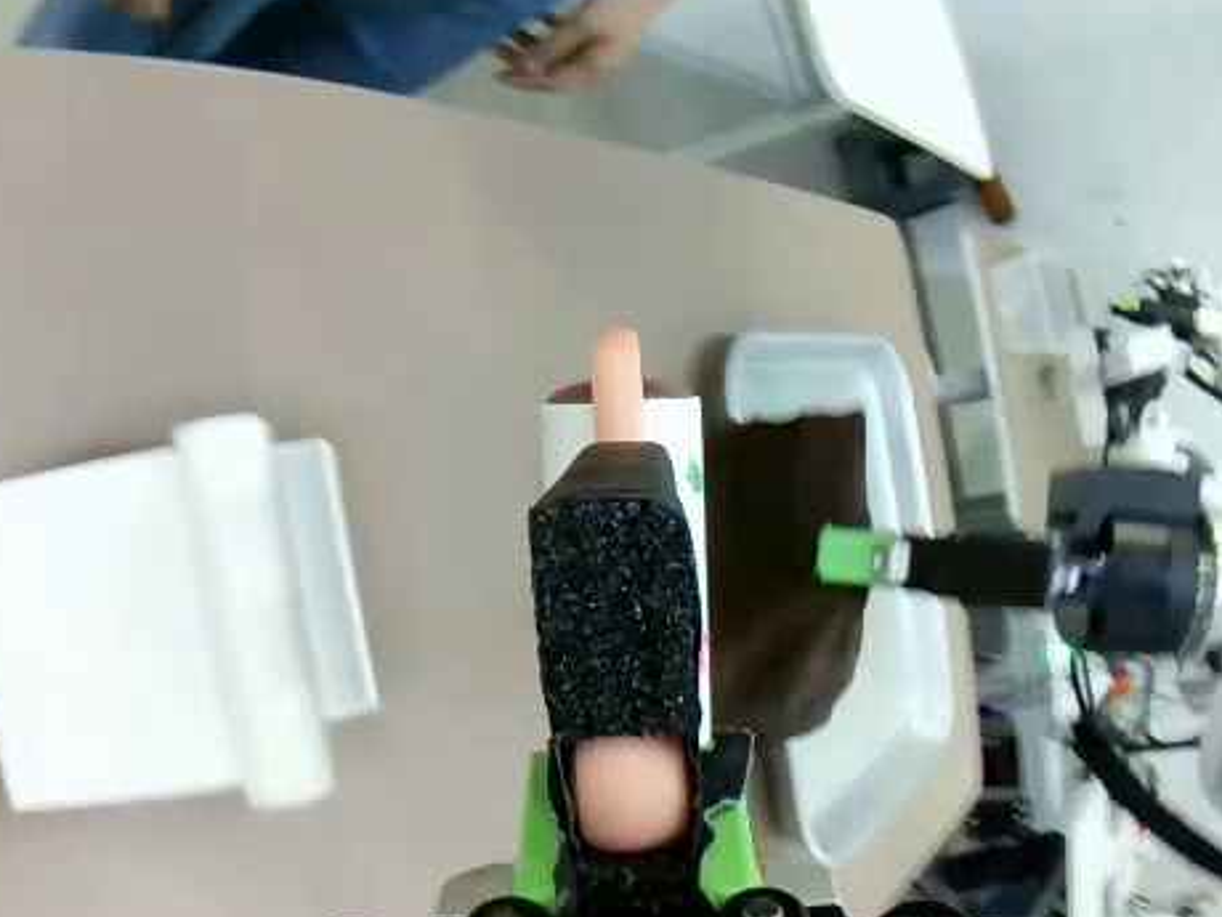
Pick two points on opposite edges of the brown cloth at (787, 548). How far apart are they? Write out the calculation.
Physical size ≈ 14.7 cm
Edge pixels: (783, 423), (793, 734)
Apparent size = √((793 - 783)² + (734 - 423)²) = 311 px
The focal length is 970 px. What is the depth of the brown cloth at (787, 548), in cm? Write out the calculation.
Distance = focal length × physical size / apparent size = 970 × 14.7 / 311 = 45.8 cm
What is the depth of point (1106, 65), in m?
3.043
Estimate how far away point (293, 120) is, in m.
0.383
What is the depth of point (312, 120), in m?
0.391
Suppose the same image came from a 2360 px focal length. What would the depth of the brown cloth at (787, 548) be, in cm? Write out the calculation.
Distance = focal length × physical size / apparent size = 2360 × 14.7 / 311 = 111.5 cm
